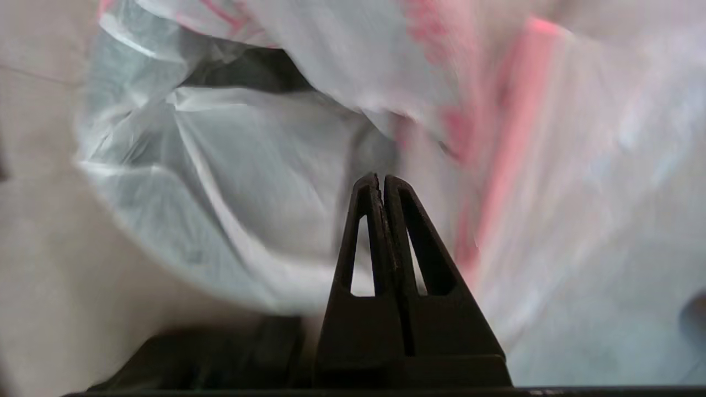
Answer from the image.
(1) Which is the closer of the two, point (x=123, y=291) or point (x=51, y=117)? Format: JSON
Solution: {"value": "point (x=51, y=117)"}
(2) camera to point (x=631, y=370) distance pls
(in inches) Format: JSON
Solution: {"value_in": 24.6}
(3) Along the viewing direction, how far away is point (x=201, y=41) in inches? Format: JSON
Solution: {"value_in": 8.9}
